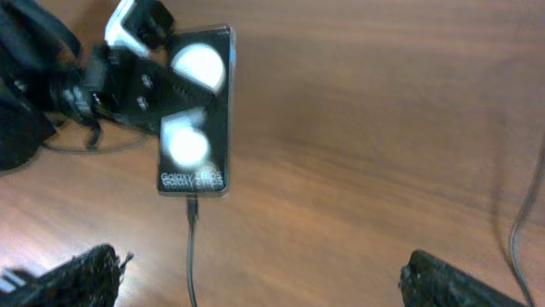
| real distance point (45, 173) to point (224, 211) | 41.7 centimeters |
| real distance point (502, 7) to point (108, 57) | 63.1 centimeters |
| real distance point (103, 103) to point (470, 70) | 52.9 centimeters |
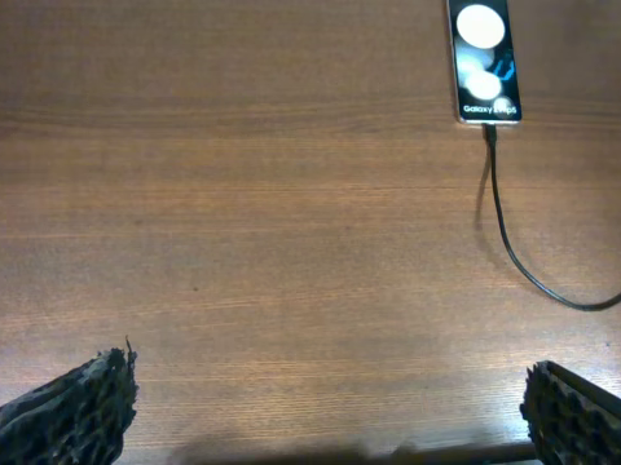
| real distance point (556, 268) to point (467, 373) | 14.4 centimeters |
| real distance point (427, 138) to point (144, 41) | 31.2 centimeters |
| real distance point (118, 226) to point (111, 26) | 21.6 centimeters |
